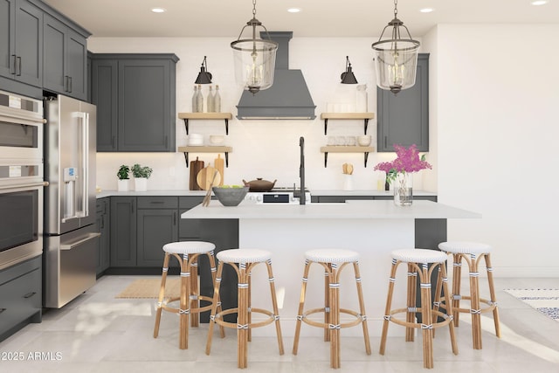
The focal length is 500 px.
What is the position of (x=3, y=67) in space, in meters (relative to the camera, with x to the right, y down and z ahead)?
(-1.84, -0.79, 3.34)

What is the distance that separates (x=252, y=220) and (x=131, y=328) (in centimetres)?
122

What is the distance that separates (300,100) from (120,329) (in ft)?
10.2

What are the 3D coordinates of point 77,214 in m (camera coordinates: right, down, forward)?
(-1.71, 0.24, 4.23)

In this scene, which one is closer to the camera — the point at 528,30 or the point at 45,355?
the point at 45,355

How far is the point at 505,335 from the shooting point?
350cm

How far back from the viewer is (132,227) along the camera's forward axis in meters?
5.50

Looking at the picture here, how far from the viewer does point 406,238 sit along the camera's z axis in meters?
3.53

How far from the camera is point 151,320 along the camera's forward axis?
3.88 m

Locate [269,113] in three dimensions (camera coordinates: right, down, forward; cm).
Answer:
(-11, -82, 556)

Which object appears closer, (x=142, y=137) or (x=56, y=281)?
(x=56, y=281)

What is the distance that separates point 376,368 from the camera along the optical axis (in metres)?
2.94

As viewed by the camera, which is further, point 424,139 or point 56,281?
point 424,139

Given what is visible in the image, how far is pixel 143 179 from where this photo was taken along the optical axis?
19.4ft

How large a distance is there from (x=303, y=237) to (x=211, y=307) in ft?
2.60

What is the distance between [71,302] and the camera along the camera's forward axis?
437 cm

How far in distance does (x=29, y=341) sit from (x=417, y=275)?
273 centimetres

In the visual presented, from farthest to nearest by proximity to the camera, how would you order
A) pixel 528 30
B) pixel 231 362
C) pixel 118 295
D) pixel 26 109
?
pixel 528 30 → pixel 118 295 → pixel 26 109 → pixel 231 362

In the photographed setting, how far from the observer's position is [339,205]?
3953mm

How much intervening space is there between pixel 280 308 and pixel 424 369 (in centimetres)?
106

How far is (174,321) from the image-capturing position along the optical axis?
3.82 metres

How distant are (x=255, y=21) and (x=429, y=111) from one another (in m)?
3.15

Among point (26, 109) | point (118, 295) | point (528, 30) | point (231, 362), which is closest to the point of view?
point (231, 362)
